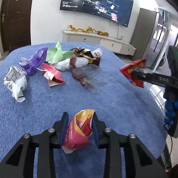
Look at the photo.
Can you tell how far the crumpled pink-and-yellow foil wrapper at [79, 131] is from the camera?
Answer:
9.4 cm
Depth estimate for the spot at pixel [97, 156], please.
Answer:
10.5 cm
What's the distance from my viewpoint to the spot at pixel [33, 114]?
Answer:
12.9 cm
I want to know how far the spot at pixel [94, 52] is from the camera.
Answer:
31.7 cm
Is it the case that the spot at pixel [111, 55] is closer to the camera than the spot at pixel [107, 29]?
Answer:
yes
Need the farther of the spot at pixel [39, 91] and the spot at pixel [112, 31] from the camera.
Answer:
the spot at pixel [112, 31]
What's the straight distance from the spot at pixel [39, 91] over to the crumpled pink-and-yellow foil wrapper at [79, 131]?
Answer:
13.3 cm
